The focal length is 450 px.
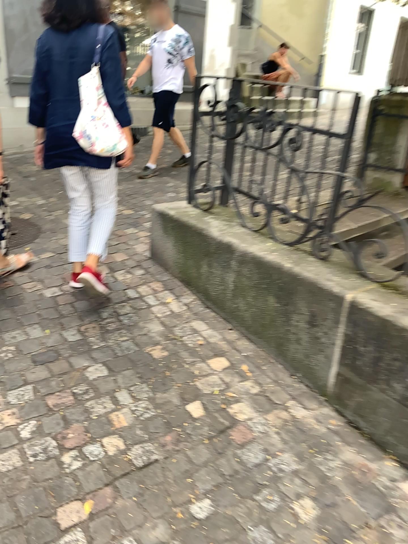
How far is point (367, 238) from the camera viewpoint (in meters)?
2.14

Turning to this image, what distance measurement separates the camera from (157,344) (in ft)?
7.64

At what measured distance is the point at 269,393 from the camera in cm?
209

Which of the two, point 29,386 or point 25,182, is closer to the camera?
point 29,386

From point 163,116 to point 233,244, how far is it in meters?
2.83

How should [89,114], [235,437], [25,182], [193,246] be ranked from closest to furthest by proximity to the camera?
[235,437] → [89,114] → [193,246] → [25,182]

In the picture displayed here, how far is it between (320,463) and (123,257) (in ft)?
6.21

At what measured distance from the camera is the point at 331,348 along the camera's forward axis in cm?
201

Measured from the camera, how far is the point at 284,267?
2.14 m

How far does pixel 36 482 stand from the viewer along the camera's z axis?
1.55 meters

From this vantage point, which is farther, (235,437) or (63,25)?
(63,25)

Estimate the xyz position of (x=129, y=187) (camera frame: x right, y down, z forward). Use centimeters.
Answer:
(-73, -78, 449)

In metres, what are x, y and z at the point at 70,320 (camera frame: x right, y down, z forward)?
(-0.71, 0.29, 2.43)

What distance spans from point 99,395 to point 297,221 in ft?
4.71

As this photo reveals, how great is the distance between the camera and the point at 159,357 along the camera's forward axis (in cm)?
224

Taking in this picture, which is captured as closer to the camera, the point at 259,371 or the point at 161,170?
the point at 259,371

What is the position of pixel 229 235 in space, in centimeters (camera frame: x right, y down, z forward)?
(15, -17, 251)

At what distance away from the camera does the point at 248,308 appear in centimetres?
242

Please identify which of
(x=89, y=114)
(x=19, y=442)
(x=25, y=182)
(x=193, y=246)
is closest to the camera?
(x=19, y=442)

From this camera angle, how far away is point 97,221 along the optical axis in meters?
2.62

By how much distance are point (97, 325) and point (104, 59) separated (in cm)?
133

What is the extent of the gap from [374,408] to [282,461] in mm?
451

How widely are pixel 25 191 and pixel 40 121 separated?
6.82ft
